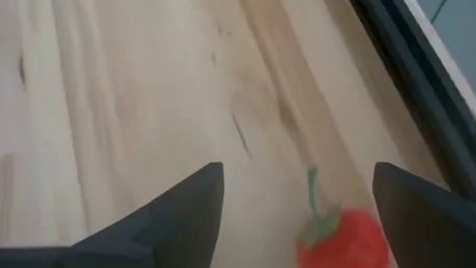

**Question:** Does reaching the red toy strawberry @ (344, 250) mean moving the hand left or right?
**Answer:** Right

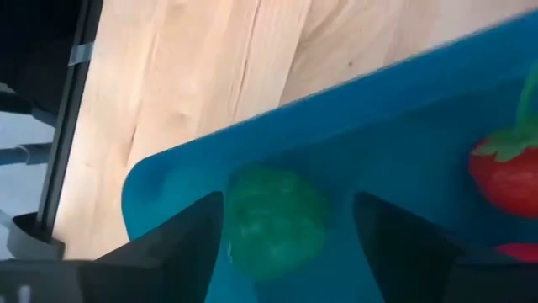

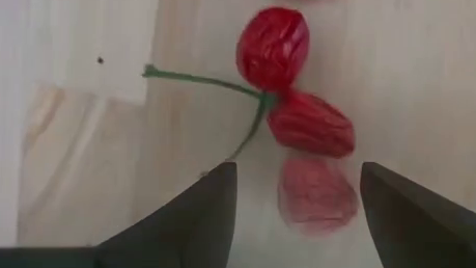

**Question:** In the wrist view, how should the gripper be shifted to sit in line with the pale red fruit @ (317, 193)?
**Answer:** 0.4 cm right and 0.6 cm down

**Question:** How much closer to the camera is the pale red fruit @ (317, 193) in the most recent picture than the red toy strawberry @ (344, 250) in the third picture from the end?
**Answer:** 2.3 cm

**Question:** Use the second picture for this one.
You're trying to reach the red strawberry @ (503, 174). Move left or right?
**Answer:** Right

